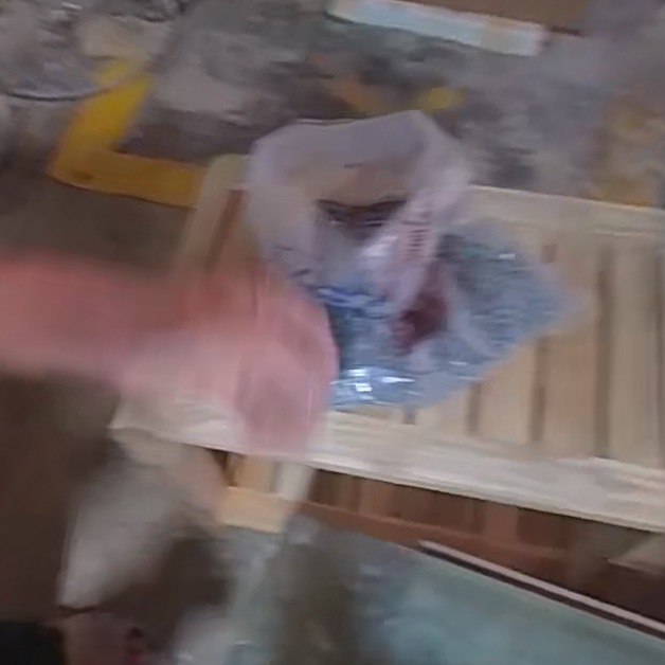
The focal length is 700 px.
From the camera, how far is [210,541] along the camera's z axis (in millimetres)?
964

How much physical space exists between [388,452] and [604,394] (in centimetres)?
18.6

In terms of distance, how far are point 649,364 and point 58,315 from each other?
1.618ft

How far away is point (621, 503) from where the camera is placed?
1.768 ft

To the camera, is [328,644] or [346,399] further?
[346,399]

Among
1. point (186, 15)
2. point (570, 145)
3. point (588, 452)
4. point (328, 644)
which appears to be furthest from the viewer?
point (186, 15)

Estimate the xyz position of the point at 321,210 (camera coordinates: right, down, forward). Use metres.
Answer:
(-0.011, -0.117, 0.666)

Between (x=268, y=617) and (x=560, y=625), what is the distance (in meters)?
0.22

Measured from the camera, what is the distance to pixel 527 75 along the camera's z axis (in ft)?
4.51

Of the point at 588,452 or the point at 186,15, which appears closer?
the point at 588,452

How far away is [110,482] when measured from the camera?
0.99 metres

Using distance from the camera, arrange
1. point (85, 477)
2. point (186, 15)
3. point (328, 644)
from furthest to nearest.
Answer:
point (186, 15) > point (85, 477) > point (328, 644)

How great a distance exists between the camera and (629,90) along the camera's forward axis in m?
1.30

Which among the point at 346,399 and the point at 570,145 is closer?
the point at 346,399

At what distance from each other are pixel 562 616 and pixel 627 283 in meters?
0.30

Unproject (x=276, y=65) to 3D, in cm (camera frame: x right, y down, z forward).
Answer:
(-11.5, -55.5, 144.7)

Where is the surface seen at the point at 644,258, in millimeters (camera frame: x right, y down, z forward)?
(295, -70, 659)

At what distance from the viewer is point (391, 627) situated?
0.52 m

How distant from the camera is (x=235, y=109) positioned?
137.5 cm

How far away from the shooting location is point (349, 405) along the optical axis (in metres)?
0.57

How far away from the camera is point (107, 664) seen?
87.1 cm

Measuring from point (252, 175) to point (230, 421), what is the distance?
266 millimetres

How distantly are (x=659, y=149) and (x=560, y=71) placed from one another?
24.5 cm
